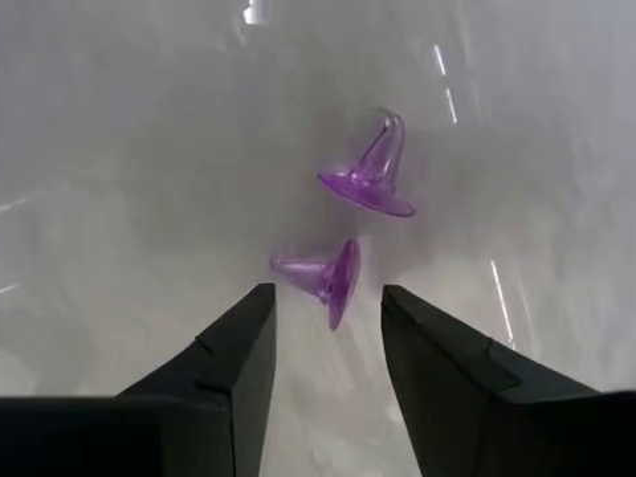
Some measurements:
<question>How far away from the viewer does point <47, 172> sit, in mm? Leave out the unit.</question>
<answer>103</answer>
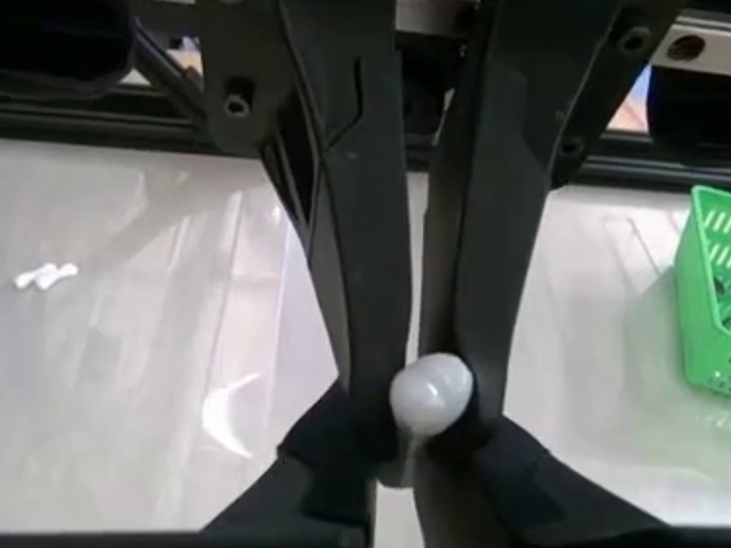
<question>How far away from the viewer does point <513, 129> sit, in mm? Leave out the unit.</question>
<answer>82</answer>
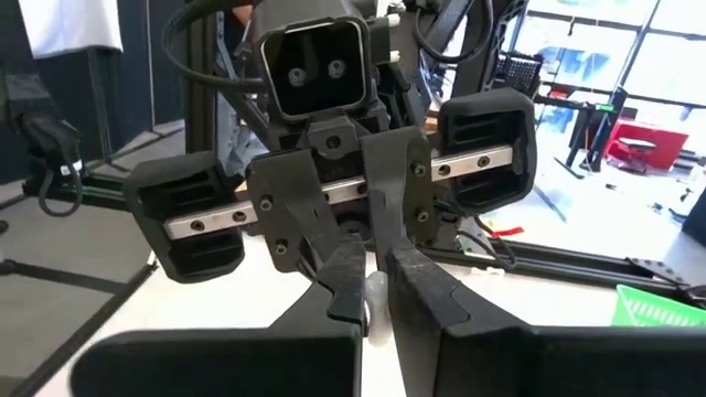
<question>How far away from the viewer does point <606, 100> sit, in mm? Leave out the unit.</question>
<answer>3772</answer>
